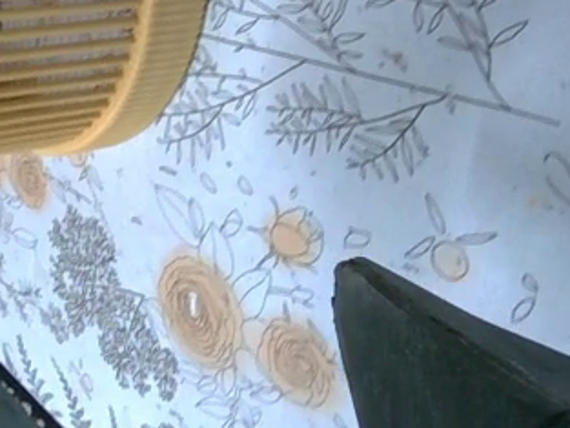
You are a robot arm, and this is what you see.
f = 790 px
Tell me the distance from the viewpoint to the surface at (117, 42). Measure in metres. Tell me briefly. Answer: The surface at (117, 42) has a depth from the camera of 0.21 m.
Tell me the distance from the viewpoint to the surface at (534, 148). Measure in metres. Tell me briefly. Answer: The surface at (534, 148) has a depth from the camera of 0.18 m.
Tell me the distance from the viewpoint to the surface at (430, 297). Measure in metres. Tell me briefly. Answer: The surface at (430, 297) has a depth from the camera of 0.13 m.
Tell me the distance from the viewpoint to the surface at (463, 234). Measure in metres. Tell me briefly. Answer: The surface at (463, 234) has a depth from the camera of 0.19 m.
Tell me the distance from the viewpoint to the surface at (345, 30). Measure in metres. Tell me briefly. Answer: The surface at (345, 30) has a depth from the camera of 0.20 m.
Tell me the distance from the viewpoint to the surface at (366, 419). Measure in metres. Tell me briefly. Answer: The surface at (366, 419) has a depth from the camera of 0.14 m.
